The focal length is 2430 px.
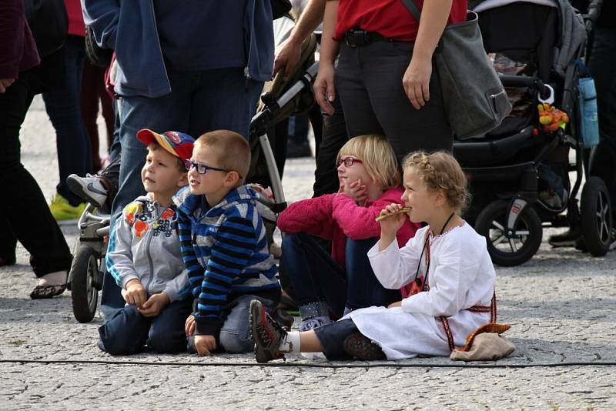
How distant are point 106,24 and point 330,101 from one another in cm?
89

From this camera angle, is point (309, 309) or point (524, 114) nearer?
point (309, 309)

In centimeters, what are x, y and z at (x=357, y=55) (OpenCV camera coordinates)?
(18, -54, 877)

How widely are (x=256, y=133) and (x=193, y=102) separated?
174cm

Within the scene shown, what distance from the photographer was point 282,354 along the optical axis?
817cm

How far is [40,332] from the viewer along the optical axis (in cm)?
949

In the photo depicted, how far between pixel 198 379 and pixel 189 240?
3.52 ft

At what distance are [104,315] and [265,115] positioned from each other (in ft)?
6.11

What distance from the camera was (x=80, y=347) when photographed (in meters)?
8.91

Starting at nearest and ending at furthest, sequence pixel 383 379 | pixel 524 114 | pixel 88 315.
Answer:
pixel 383 379
pixel 88 315
pixel 524 114

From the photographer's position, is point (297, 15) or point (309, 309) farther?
point (297, 15)

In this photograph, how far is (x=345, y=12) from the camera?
8.82 meters

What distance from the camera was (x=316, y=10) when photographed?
9820 mm

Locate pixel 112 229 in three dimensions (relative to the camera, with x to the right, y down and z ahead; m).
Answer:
(-0.74, 0.09, 9.20)

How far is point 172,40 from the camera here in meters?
8.94

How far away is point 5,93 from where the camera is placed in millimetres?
11172

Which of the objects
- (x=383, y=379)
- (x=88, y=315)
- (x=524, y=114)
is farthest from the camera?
(x=524, y=114)

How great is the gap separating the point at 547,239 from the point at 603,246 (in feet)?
4.59

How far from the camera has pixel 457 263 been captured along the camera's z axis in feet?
26.7

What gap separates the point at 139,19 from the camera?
893 cm

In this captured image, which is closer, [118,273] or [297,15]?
[118,273]

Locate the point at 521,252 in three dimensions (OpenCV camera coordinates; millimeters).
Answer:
(1107, 245, 12578)

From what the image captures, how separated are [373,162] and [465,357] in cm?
108
